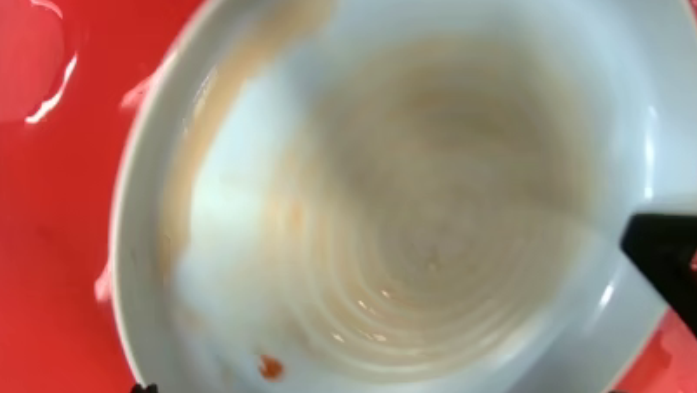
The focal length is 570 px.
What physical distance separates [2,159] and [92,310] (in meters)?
0.042

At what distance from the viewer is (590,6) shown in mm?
161

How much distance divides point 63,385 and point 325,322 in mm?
71

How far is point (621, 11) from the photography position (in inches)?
6.39

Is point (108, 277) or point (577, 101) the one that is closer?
point (108, 277)

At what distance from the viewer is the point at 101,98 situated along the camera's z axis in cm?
13.2

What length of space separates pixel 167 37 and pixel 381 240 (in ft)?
0.256

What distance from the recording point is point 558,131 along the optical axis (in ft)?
0.571

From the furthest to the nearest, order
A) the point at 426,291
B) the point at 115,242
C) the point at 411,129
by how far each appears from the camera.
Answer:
1. the point at 426,291
2. the point at 411,129
3. the point at 115,242

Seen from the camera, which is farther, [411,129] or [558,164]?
[558,164]

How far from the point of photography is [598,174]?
0.185 m

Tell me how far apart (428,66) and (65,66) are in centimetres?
8.7

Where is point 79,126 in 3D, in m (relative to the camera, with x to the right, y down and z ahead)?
(-0.060, -0.016, 0.132)

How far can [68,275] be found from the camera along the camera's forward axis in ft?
0.461

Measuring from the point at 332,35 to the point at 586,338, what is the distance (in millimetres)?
142

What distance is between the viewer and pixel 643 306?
19.4 centimetres

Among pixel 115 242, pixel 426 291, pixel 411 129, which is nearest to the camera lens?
pixel 115 242

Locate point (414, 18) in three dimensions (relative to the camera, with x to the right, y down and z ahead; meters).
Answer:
(0.017, -0.046, 0.146)

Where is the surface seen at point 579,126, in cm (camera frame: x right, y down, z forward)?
(7.4, -2.2, 17.6)

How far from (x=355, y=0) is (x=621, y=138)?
10.2 cm

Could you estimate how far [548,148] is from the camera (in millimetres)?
175

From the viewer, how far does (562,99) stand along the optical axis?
6.72 inches

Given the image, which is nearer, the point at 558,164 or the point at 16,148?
the point at 16,148
